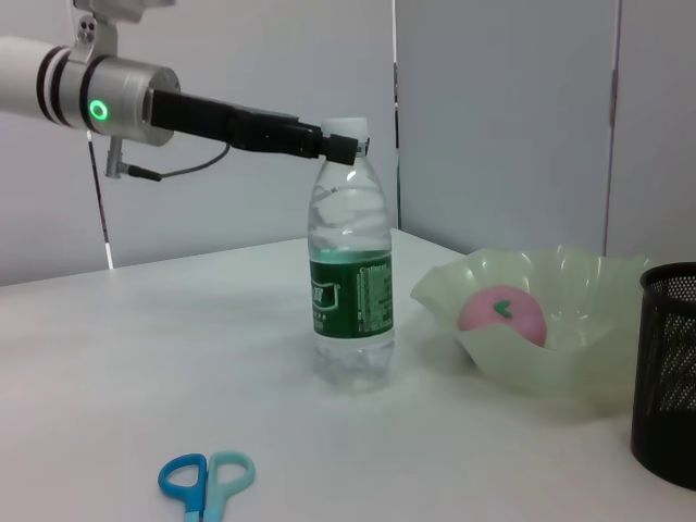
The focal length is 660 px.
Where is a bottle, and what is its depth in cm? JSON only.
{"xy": [349, 218], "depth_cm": 44.6}
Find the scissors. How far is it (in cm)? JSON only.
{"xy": [201, 500], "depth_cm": 35.0}
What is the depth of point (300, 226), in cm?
90.5
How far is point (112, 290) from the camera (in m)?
0.716
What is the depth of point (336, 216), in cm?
44.6
